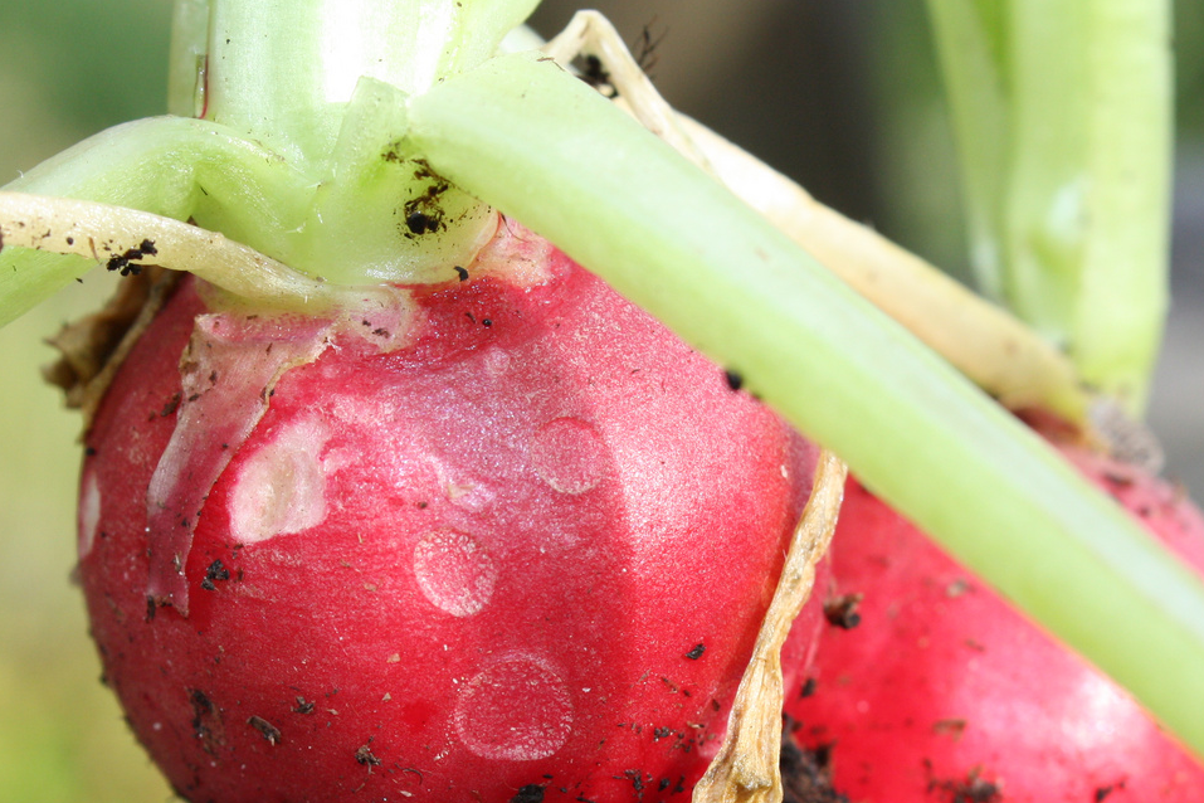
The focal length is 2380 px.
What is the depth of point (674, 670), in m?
0.09
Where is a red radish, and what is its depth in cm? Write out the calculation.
Location: (434, 578)
Endpoints: (79, 553), (807, 632)
Apparent size = √((807 - 79)² + (632 - 553)²) = 732 px
Actual size ≈ 2.8 cm
Depth = focal length × actual size / apparent size = 2380 × 2.8 / 732 = 9.1 cm
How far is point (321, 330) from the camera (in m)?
0.09
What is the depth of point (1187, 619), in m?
0.07
